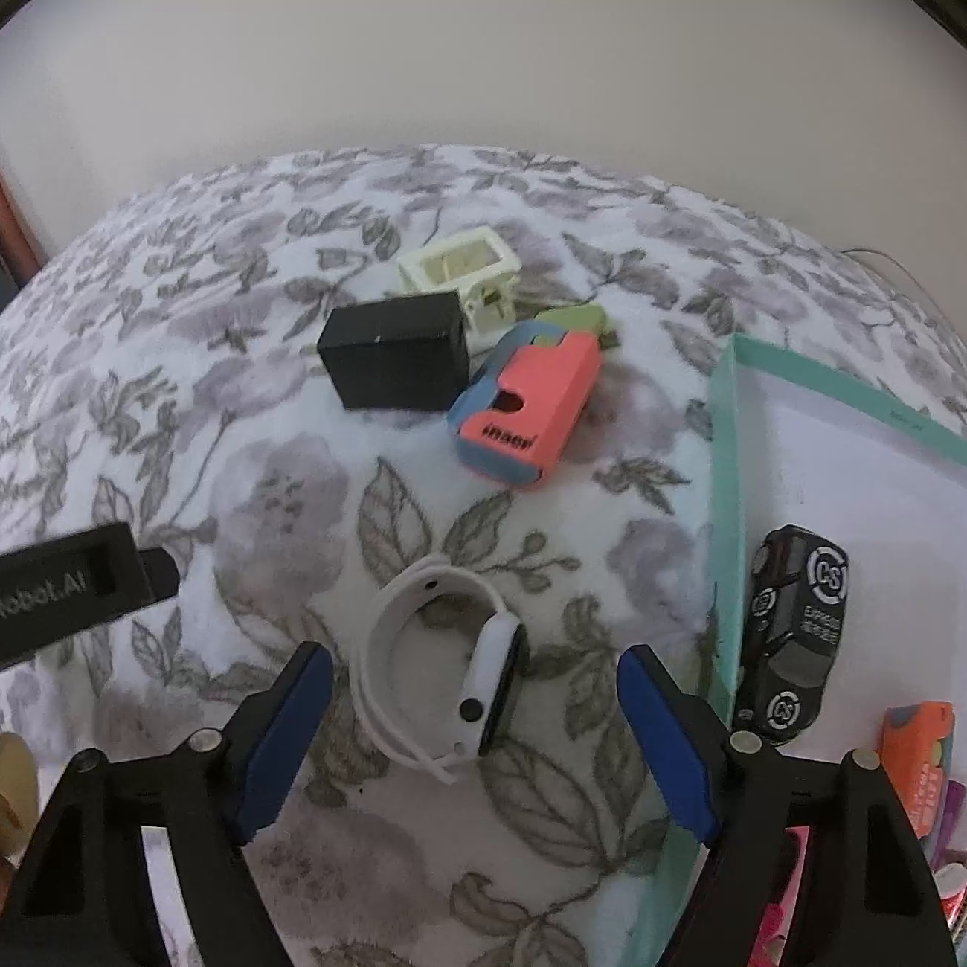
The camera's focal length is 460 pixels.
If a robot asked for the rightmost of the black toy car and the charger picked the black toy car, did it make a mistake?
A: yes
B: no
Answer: B
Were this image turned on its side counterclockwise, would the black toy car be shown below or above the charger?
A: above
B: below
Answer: A
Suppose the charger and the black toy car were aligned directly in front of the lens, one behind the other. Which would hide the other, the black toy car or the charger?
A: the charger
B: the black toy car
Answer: B
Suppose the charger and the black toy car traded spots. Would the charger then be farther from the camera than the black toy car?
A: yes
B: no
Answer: B
